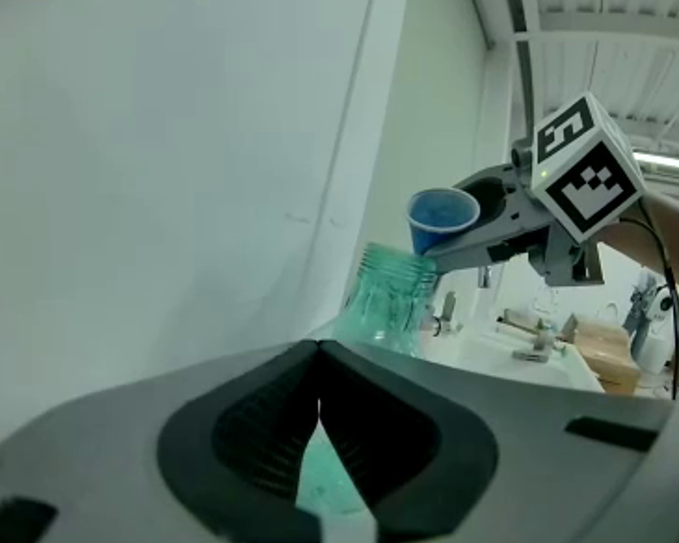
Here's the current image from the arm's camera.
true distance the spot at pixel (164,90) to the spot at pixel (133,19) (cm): 5.7
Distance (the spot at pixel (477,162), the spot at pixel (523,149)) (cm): 182.3
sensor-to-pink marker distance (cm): Pink marker not found
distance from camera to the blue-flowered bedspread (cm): Can't see any blue-flowered bedspread
